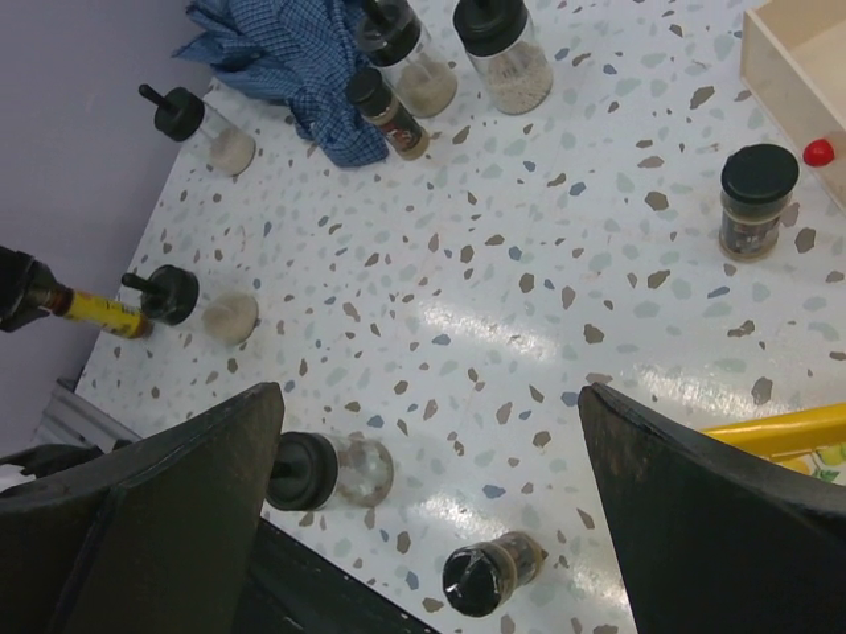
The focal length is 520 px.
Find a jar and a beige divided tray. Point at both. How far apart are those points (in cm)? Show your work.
Jar: pixel (495, 29), depth: about 43.4 cm
Beige divided tray: pixel (795, 85), depth: about 35.8 cm
Offset across the image: about 21.6 cm
Depth offset = 43.4 - 35.8 = 7.6 cm
Distance = sqrt(offset across the image^2 + depth offset^2) = sqrt(21.6^2 + 7.6^2) = 22.9 cm
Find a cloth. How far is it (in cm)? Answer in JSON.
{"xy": [286, 52], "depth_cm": 64.4}
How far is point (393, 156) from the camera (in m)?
0.590
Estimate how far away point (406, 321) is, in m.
0.524
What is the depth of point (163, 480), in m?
0.084
